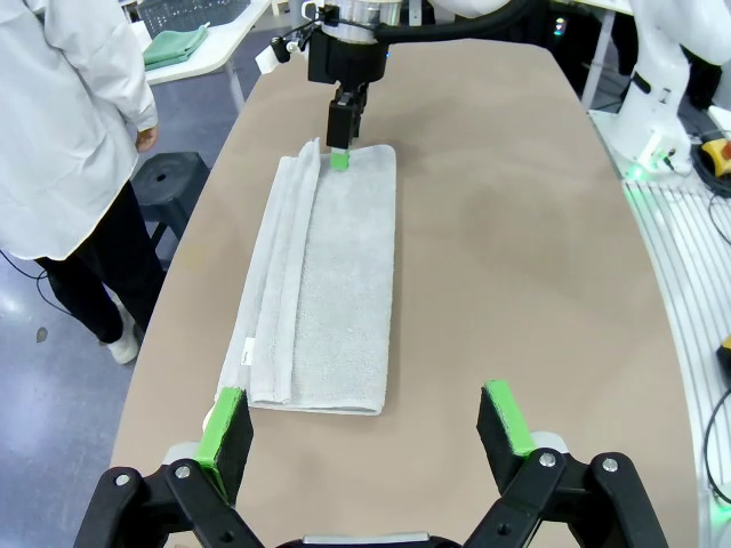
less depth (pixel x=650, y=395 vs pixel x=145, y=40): pixel x=650, y=395
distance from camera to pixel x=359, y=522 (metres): 0.309
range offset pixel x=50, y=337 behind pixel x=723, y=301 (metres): 0.920
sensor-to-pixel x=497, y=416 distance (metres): 0.111
